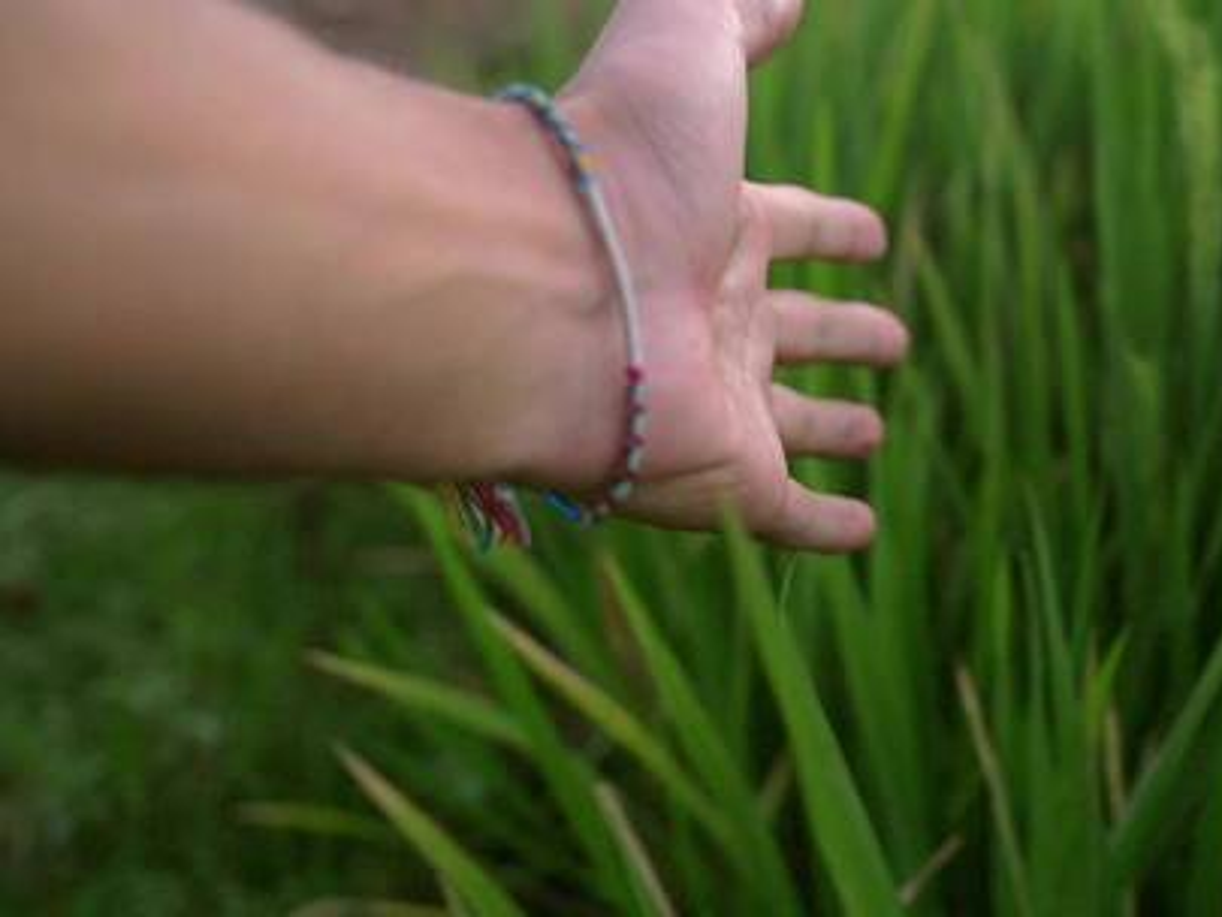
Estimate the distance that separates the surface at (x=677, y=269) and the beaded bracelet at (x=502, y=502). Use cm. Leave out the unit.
4.9
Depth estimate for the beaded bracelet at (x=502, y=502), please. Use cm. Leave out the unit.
44.9
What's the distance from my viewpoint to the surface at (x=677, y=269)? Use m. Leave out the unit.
0.433
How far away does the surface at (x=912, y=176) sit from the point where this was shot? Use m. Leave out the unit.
0.590
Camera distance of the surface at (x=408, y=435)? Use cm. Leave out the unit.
39.8
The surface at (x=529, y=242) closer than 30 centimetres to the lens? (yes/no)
no
